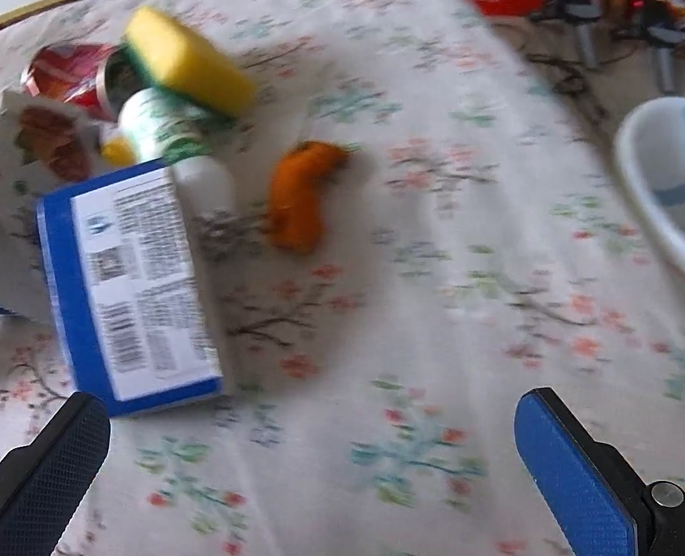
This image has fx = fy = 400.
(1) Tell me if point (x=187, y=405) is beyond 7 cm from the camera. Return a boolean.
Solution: True
